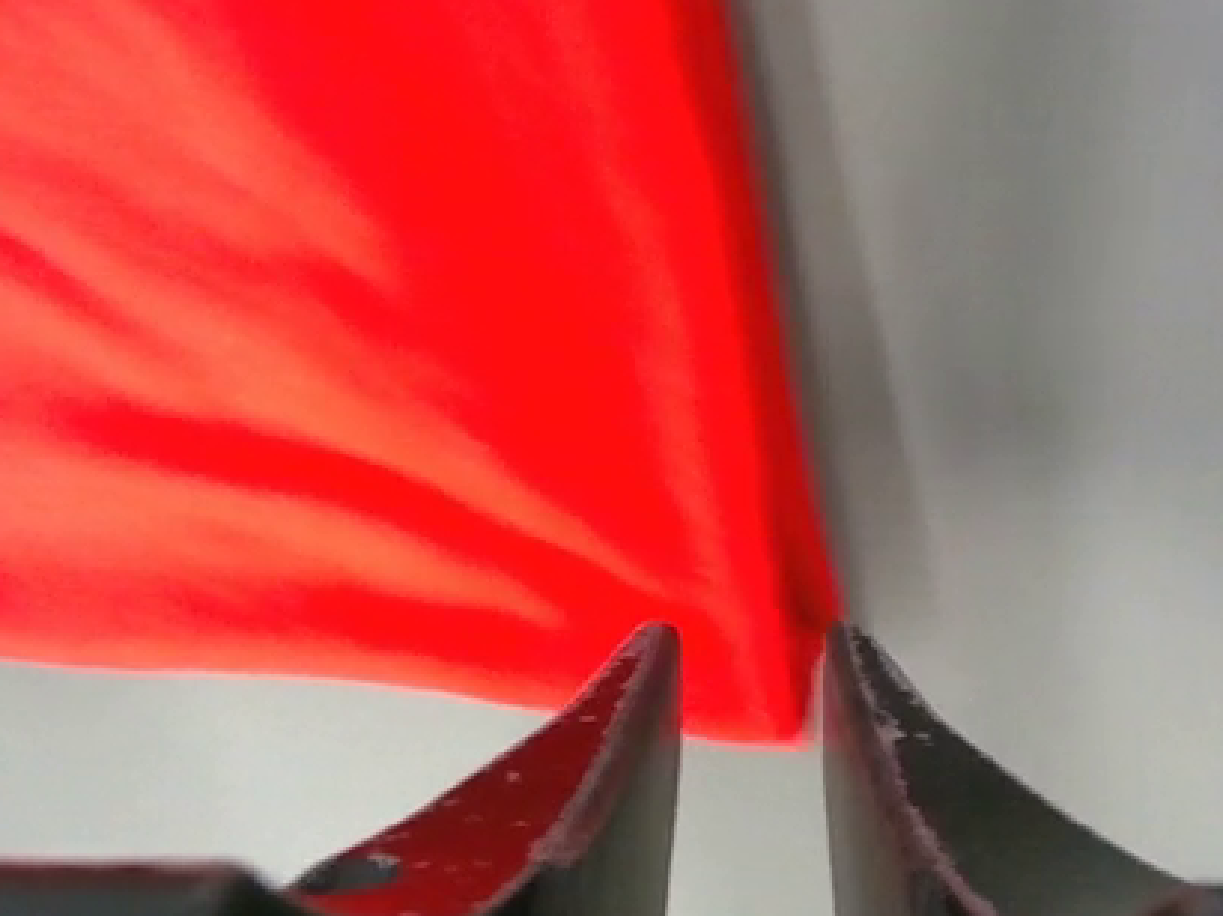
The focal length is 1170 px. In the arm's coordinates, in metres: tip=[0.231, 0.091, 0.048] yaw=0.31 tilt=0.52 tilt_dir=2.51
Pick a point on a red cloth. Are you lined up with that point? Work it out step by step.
Red cloth: at (296, 287)
Where the gripper would land: (838, 489)
Offset right in the picture: about -0.089 m
Offset up in the picture: about 0.026 m
Picture right, in the arm's axes = (cos(yaw), sin(yaw)) = (cos(0.31), sin(0.31)) = (0.952, 0.305)
Picture up, in the arm's axes = (-sin(yaw), cos(yaw)) = (-0.305, 0.952)
Move = offset right * picture right + offset up * picture up = -0.089 * (0.952, 0.305) + 0.026 * (-0.305, 0.952) = (-0.093, -0.002) m
New position = tip + move = (0.231, 0.091) + (-0.093, -0.002) = (0.138, 0.089) m
Distance to move = sqrt((-0.093)^2 + (-0.002)^2) = 0.093 m
Lined up (within 0.02 m)? 0.093 >= 0.02, so no
